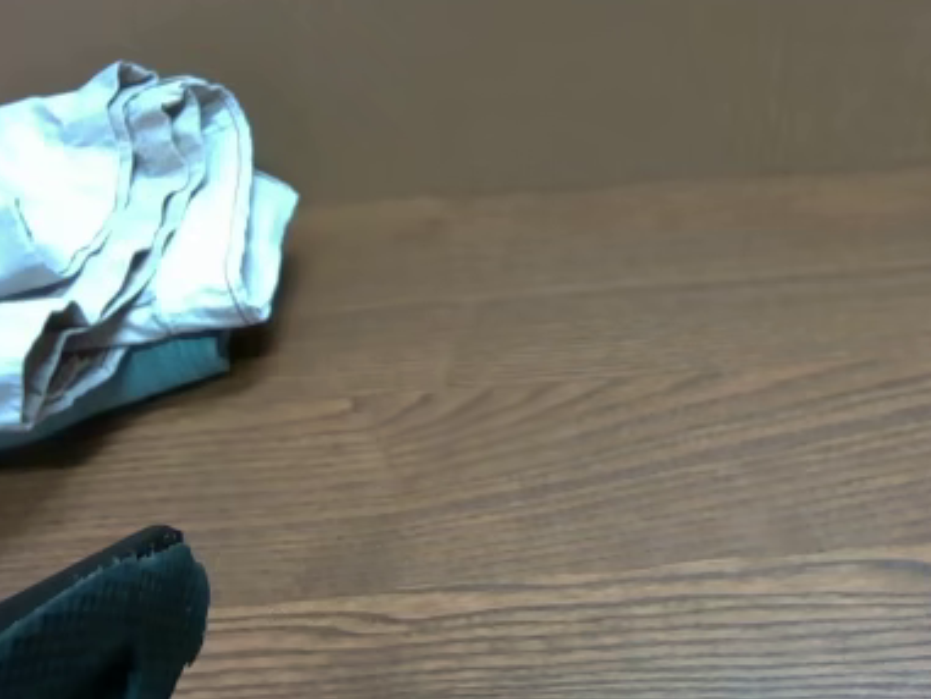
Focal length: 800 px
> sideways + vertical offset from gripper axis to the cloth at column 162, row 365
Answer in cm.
20.3 left and 13.2 down
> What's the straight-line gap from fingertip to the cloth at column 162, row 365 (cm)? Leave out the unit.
35.7
